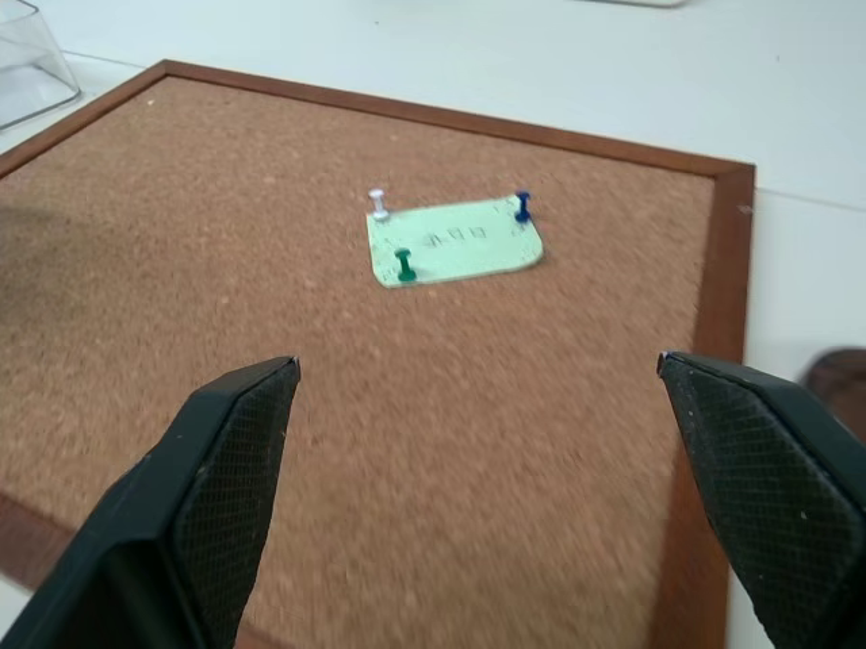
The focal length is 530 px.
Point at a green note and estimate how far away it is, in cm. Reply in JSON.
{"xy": [456, 242], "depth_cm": 23.8}
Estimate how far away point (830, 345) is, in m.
0.20
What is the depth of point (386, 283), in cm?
22.3
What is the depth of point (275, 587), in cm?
14.7
